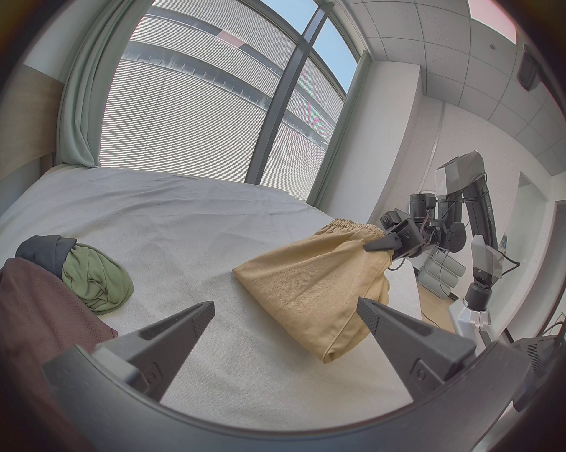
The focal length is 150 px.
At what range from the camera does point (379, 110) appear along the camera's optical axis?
1.550 meters

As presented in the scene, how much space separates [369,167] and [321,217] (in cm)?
128.0

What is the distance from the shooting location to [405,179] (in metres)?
2.010

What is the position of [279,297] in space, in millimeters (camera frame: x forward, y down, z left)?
(206, 102, 5)

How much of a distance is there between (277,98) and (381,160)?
1.453 m

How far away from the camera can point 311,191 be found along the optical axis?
2.087 metres

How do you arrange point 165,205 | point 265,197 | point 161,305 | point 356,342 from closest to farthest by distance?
point 356,342 → point 161,305 → point 165,205 → point 265,197

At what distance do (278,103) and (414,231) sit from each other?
156.6 centimetres

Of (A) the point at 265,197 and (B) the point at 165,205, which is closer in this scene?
(B) the point at 165,205

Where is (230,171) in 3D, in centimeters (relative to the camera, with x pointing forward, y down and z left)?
(134.9, -51.5, 49.3)

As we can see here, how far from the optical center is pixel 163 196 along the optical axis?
50.8cm

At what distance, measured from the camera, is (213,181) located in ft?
3.350

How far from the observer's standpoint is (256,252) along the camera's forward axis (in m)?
0.418

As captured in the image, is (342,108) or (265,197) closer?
(265,197)

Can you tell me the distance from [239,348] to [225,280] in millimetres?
137

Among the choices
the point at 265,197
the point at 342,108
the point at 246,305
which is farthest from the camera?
the point at 342,108

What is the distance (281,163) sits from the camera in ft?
5.274

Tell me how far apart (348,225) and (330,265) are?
10.4cm

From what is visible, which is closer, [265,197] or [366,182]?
[265,197]

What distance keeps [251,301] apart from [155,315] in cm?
16.7

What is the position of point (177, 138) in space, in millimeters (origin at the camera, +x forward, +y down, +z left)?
(866, -635, 760)

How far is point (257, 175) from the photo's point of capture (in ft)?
4.737

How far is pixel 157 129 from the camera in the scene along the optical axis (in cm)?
73.1
